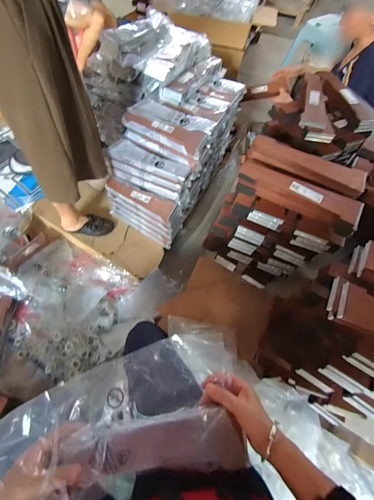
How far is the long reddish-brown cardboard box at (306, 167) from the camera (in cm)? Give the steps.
Endpoints: (249, 146), (365, 187)
Real size ≈ 33.7 cm
Apparent size = √((365 − 249)² + (187 − 146)²) = 123 px
Focal length ≈ 270 px
Distance from the camera = focal length × real size ÷ apparent size = 270 × 33.7 ÷ 123 = 74.0 cm
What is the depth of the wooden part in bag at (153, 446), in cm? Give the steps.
Endpoints: (57, 455), (242, 435)
Real size ≈ 28.5 cm
Apparent size = √((242 − 57)² + (455 − 435)²) = 186 px
Distance from the camera = focal length × real size ÷ apparent size = 270 × 28.5 ÷ 186 = 41.4 cm
